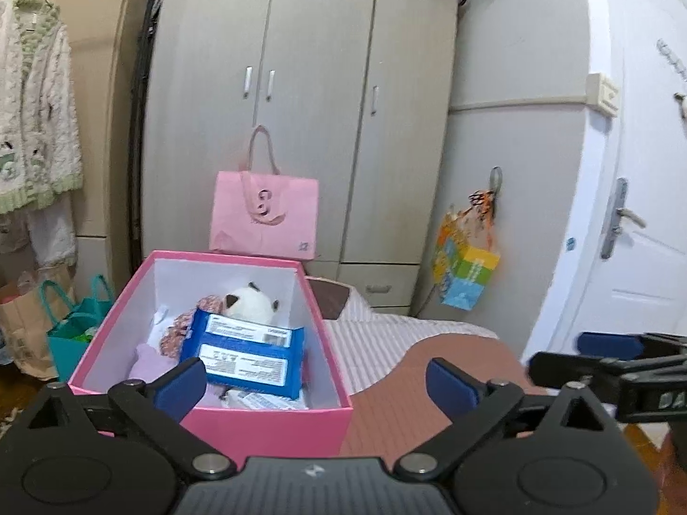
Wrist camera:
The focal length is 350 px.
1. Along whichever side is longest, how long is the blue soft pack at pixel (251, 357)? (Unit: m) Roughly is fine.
0.13m
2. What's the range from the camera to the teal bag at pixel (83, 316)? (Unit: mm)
948mm
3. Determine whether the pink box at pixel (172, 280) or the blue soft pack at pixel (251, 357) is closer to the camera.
the blue soft pack
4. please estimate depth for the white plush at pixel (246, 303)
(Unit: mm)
441mm
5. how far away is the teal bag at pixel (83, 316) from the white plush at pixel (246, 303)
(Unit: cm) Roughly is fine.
82cm
